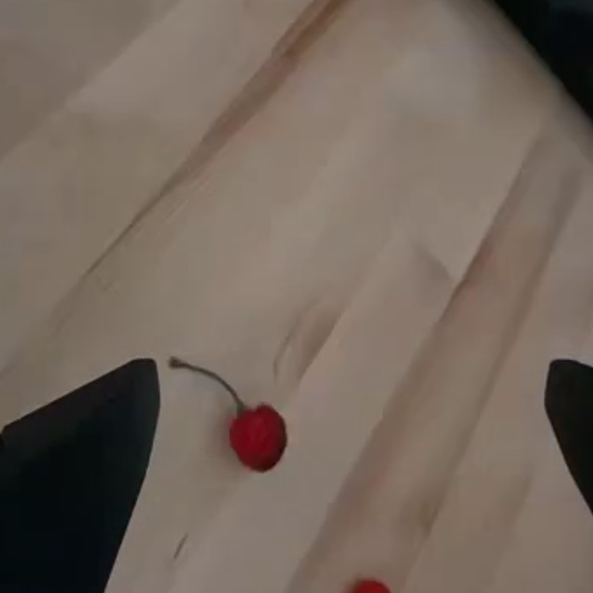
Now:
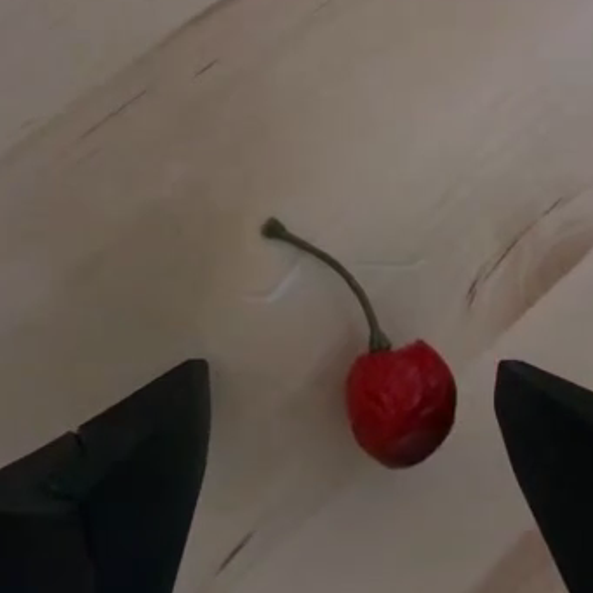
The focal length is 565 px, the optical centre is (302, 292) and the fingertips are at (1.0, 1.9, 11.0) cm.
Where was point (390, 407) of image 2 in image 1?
[253, 441]
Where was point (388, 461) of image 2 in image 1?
[257, 469]
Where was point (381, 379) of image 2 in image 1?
[246, 427]
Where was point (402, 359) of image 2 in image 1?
[255, 415]
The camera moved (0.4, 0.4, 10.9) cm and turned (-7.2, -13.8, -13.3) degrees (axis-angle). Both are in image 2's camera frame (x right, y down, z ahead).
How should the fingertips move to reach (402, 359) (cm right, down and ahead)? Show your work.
Same point in image 1: (255, 415)
Lens distortion: too large to triangulate
Estimated depth ≈ 10.1 cm
Right of the camera = (x - centre x) · depth / focal length = (402 - 302) · 10.1 / 565 = 1.8 cm
Down from the camera = (y - centre y) · depth / focal length = (359 - 292) · 10.1 / 565 = 1.2 cm
Offset = (right, down, depth) - fingertips = (1.8, 1.2, 10.1) - (1.0, 1.9, 11.0) = (0.8, -0.7, -0.9) cm
Between the fingers? yes
